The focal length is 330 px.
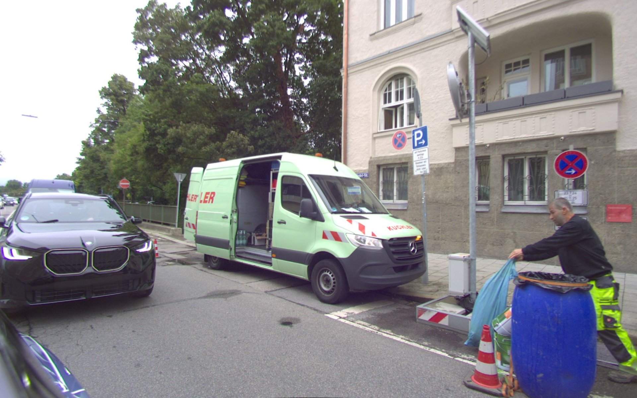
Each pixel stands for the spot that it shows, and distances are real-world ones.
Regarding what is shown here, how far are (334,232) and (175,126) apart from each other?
18.8 metres

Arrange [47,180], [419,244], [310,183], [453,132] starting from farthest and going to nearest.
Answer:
1. [47,180]
2. [453,132]
3. [310,183]
4. [419,244]

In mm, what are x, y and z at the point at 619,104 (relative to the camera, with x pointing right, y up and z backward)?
(6627, 1961, -7160)

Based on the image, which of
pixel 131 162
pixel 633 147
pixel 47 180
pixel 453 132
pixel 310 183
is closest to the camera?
pixel 310 183

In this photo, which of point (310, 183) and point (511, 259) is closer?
point (310, 183)

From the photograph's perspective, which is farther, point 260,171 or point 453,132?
point 453,132

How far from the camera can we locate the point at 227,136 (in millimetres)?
23805

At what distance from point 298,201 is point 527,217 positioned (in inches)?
239

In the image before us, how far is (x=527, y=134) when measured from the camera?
329 inches

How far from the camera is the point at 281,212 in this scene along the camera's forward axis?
6.09 m

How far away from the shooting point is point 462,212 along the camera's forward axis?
9493mm

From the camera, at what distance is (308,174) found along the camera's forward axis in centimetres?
572

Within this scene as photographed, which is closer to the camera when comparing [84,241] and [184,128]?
[84,241]

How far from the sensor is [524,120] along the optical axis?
27.6 ft

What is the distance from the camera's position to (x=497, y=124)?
29.3ft

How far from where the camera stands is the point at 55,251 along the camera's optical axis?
4173 millimetres

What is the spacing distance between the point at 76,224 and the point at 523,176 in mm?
10744

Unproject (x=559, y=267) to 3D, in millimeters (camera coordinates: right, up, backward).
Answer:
(5694, -1574, -7649)

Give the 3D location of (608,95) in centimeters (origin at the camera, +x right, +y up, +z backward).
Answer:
(647, 219, -727)

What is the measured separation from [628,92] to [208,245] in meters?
9.82

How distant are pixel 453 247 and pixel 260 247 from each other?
5.69 m

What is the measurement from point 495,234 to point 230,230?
6898 mm

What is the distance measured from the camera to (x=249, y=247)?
747cm
